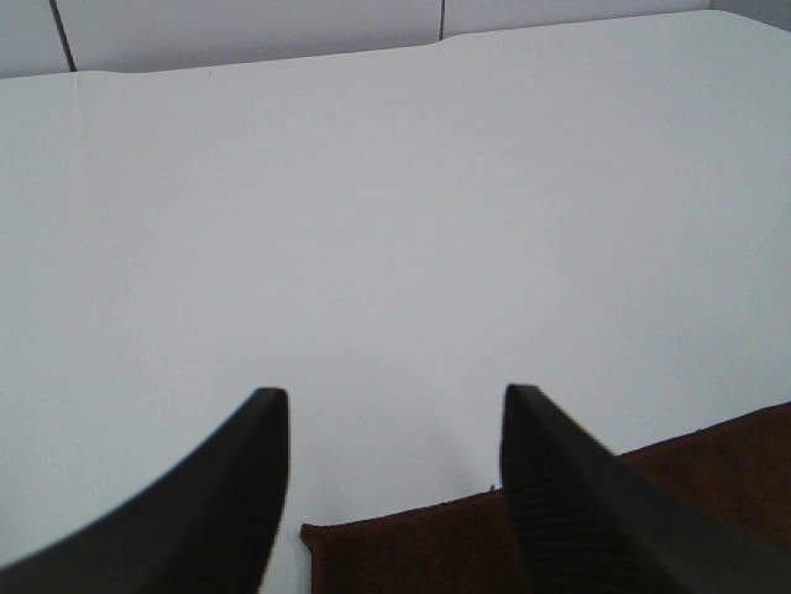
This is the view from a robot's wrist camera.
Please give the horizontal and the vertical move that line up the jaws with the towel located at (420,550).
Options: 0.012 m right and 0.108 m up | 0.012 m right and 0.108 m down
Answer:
0.012 m right and 0.108 m down
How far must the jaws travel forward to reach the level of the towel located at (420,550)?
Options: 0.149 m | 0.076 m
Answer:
0.076 m
